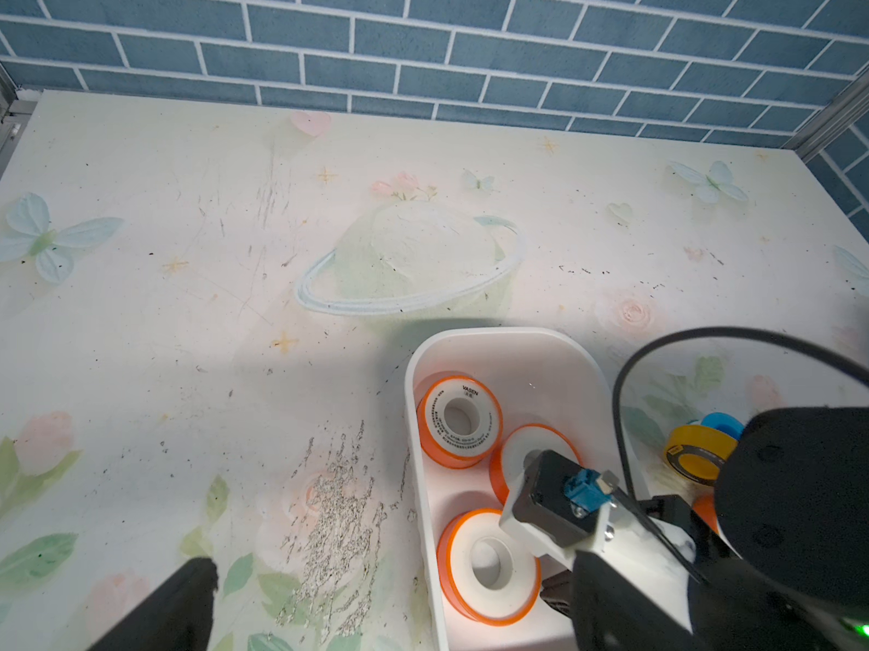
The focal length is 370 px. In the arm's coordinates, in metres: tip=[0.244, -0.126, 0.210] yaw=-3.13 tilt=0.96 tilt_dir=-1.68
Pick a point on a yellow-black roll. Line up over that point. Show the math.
Yellow-black roll: pixel (696, 452)
Spot straight below the gripper: (345, 556)
Offset right in the image ≈ 0.296 m
Offset up in the image ≈ 0.073 m
Image right, in the arm's axes = (cos(yaw), sin(yaw)) = (cos(-3.13), sin(-3.13)) = (-1.000, -0.012)
Image up, in the arm's axes = (-sin(yaw), cos(yaw)) = (0.012, -1.000)
Move = offset right · image right + offset up · image up = 0.296 · (-1.000, -0.012) + 0.073 · (0.012, -1.000) = (-0.295, -0.077) m
Goal = tip + move = (0.244, -0.126) + (-0.295, -0.077) = (-0.051, -0.203) m
Distance to move = √((-0.295)² + (-0.077)²) = 0.305 m
Lined up before the move (within 0.02 m)? 0.305 ≥ 0.02, so no
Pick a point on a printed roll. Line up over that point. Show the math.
Printed roll: pixel (461, 419)
Spot straight below the gripper: (345, 556)
Offset right in the image ≈ 0.095 m
Offset up in the image ≈ 0.099 m
Image right, in the arm's axes = (cos(yaw), sin(yaw)) = (cos(-3.13), sin(-3.13)) = (-1.000, -0.012)
Image up, in the arm's axes = (-sin(yaw), cos(yaw)) = (0.012, -1.000)
Move = offset right · image right + offset up · image up = 0.095 · (-1.000, -0.012) + 0.099 · (0.012, -1.000) = (-0.094, -0.100) m
Goal = tip + move = (0.244, -0.126) + (-0.094, -0.100) = (0.150, -0.226) m
Distance to move = √((-0.094)² + (-0.100)²) = 0.137 m
Lined up before the move (within 0.02 m)? 0.137 ≥ 0.02, so no
